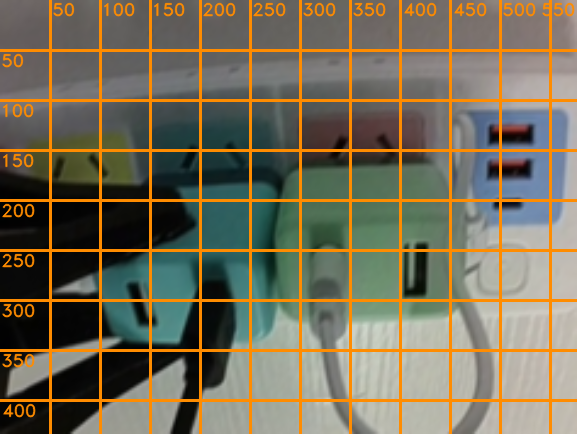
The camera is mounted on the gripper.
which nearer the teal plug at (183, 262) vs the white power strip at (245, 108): The teal plug.
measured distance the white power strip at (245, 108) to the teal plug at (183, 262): 5 cm.
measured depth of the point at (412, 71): 15 cm.
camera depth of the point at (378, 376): 22 cm.
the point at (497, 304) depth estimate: 17 cm.
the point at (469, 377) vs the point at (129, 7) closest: The point at (129, 7).
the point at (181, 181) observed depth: 15 cm.
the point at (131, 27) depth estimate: 18 cm.
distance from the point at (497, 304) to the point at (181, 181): 10 cm.
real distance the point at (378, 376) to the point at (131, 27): 16 cm.
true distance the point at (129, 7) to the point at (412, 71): 9 cm.
